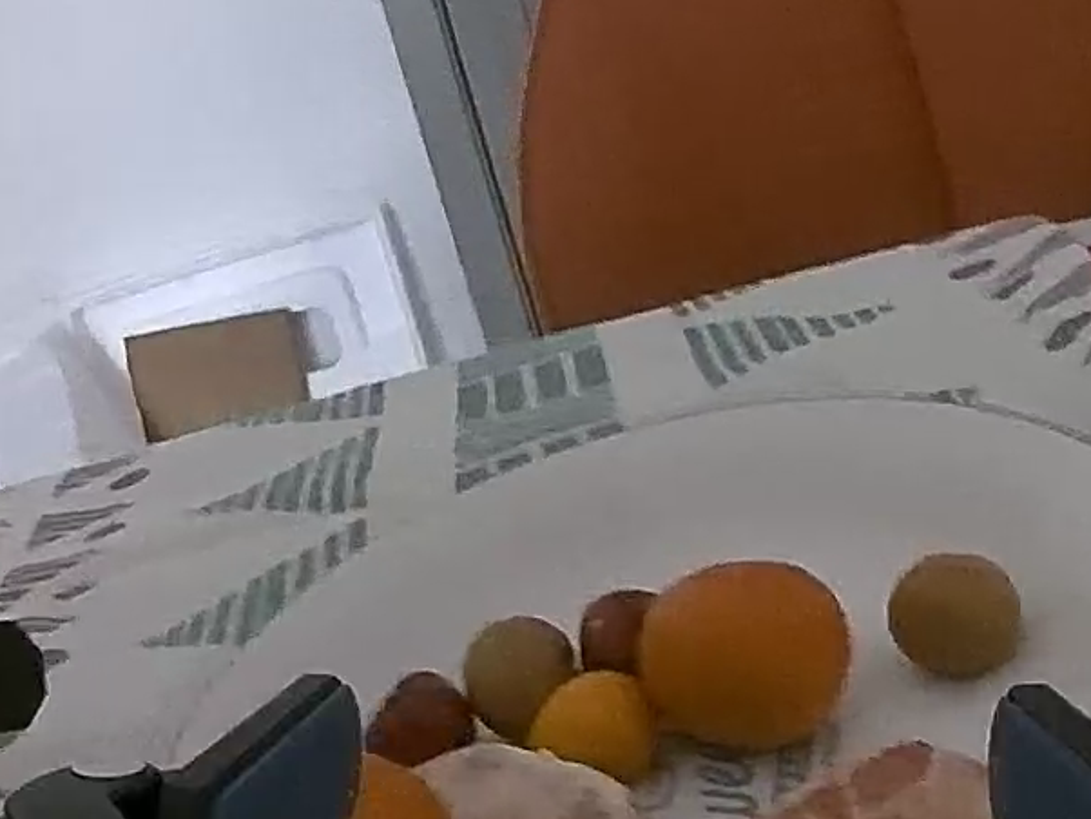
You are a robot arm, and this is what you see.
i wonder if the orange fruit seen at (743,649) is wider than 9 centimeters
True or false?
False
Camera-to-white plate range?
31.7 centimeters
